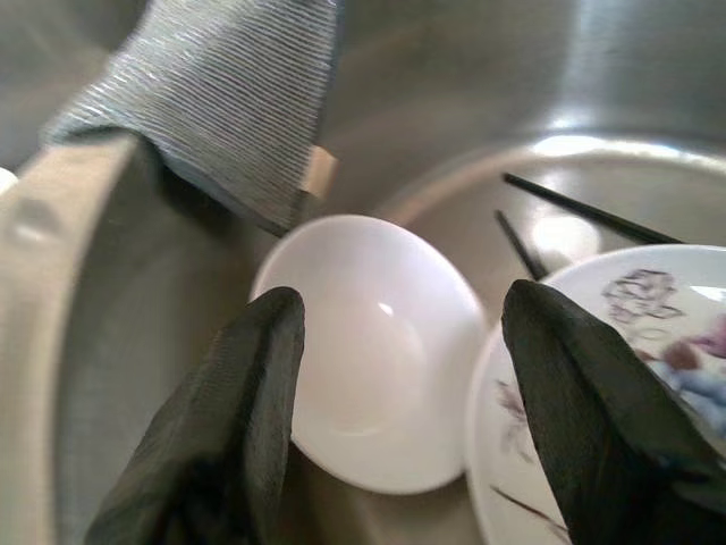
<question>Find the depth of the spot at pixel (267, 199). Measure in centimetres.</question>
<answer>About 19.9 cm.</answer>
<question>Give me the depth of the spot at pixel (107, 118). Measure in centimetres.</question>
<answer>About 15.9 cm.</answer>
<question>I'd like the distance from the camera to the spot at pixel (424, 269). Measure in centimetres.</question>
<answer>About 23.3 cm.</answer>
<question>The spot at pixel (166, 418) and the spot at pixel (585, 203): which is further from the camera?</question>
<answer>The spot at pixel (585, 203).</answer>
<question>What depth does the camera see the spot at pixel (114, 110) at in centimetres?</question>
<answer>About 16.1 cm.</answer>
